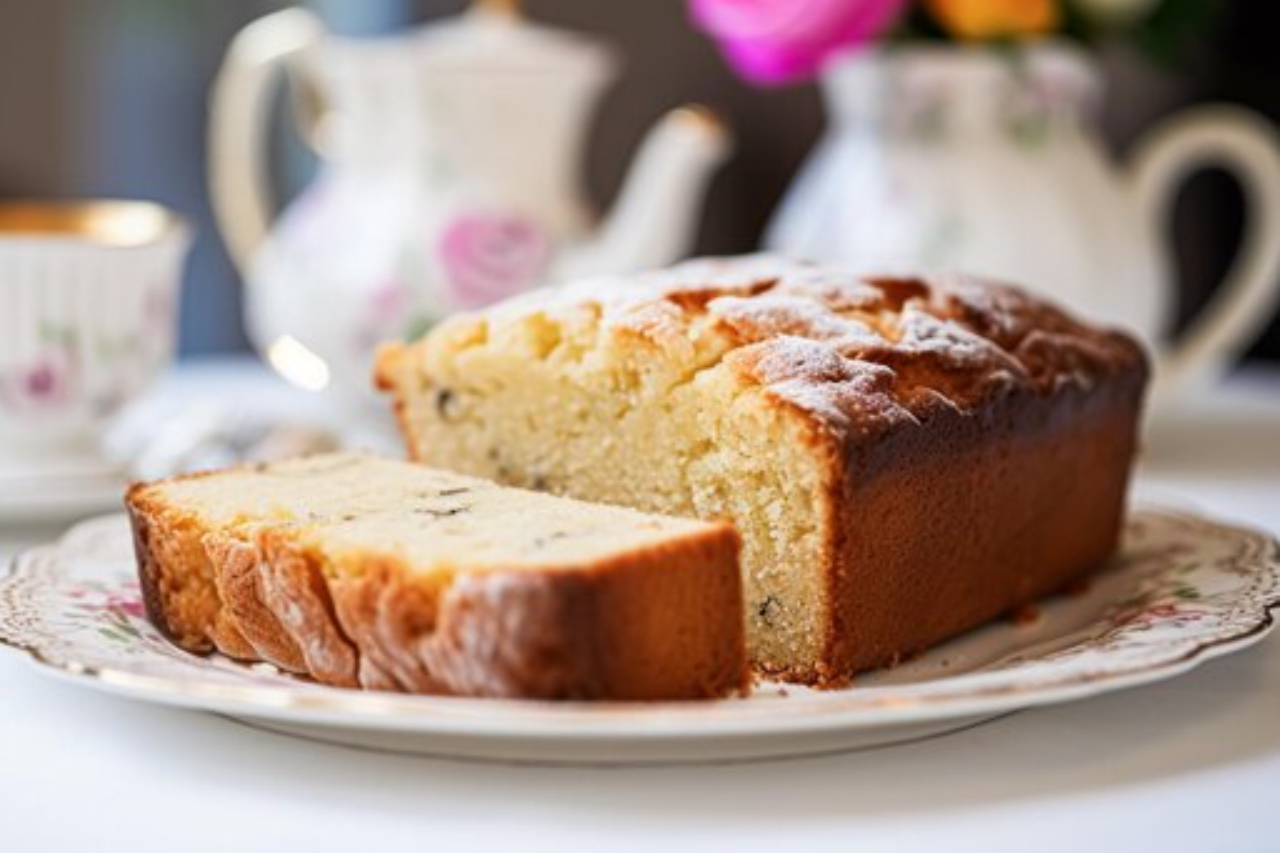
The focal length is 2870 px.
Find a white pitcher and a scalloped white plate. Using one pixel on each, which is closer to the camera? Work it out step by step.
White pitcher: pixel (431, 183), depth ≈ 93.2 cm
Scalloped white plate: pixel (913, 699), depth ≈ 57.6 cm
Depths: 57.6 < 93.2
Closer: scalloped white plate
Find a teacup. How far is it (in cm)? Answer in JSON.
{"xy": [23, 323], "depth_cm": 84.4}
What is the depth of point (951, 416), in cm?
67.9
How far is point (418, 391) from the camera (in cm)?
72.2
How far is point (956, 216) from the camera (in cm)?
91.8
